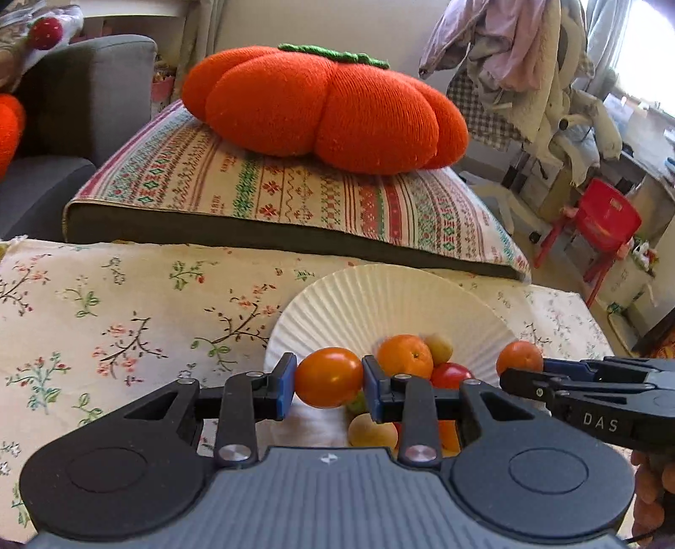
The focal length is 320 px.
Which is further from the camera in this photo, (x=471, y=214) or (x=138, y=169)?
(x=471, y=214)

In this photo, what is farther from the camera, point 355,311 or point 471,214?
point 471,214

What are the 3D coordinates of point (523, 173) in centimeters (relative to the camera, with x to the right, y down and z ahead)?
(134.0, -79.0, 175.2)

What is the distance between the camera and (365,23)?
1.254m

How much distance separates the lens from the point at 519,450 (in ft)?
0.176

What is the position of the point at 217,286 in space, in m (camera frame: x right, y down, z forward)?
(-0.087, -0.002, 0.237)

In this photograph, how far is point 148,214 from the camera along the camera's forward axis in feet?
0.799

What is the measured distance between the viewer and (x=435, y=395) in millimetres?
94

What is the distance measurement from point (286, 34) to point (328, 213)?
1.671m

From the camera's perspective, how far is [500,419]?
7.9cm

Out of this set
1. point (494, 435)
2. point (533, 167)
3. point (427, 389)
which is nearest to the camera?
point (494, 435)

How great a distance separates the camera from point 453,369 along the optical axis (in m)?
0.203

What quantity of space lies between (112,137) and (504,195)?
146.7cm

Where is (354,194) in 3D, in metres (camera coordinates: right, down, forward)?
(0.027, -0.095, 0.308)

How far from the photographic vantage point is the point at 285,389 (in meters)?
0.110

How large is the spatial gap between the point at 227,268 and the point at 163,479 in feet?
0.702

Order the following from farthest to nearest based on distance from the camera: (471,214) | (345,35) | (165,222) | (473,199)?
(345,35) > (473,199) > (471,214) > (165,222)

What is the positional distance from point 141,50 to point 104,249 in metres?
0.369

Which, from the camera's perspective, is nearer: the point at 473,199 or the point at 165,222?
the point at 165,222

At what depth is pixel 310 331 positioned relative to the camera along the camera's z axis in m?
0.200

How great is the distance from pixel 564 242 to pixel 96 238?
2.012 metres

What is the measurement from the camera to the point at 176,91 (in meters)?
1.294

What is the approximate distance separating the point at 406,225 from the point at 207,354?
0.731 feet
